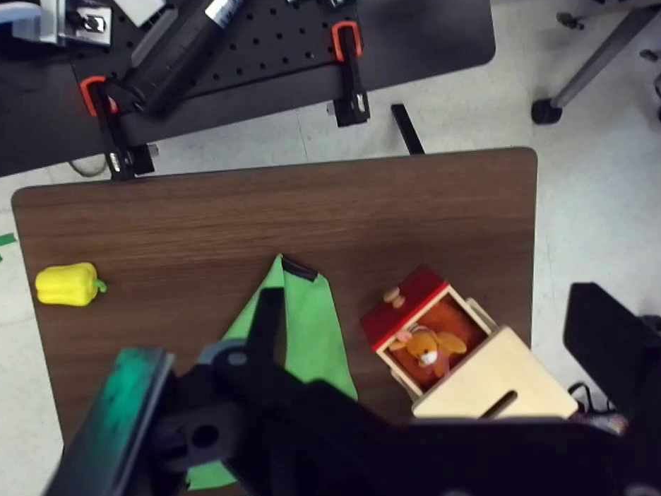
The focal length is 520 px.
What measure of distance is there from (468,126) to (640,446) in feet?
4.29

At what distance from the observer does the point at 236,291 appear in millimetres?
639

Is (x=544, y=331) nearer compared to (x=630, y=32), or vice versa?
(x=630, y=32)

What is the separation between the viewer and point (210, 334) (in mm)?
648

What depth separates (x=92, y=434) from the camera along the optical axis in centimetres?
9.1

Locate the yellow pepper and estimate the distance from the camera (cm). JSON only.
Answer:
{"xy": [68, 284], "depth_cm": 58.5}

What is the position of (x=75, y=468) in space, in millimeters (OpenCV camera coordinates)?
(-40, 35, 83)

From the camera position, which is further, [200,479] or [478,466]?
[200,479]

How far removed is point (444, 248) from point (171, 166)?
0.83 metres

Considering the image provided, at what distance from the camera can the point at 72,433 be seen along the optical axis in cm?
65.8

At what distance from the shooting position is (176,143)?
1251 millimetres

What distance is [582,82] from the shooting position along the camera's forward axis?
1.12 metres

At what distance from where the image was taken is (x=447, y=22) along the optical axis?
22.67 inches

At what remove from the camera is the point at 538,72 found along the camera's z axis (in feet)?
4.24

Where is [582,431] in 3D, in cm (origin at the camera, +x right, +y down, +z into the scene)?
(4.6, 3.4, 9.4)

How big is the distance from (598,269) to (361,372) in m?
1.05

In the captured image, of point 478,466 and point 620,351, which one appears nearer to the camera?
point 478,466

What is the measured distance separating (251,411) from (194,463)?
25 mm
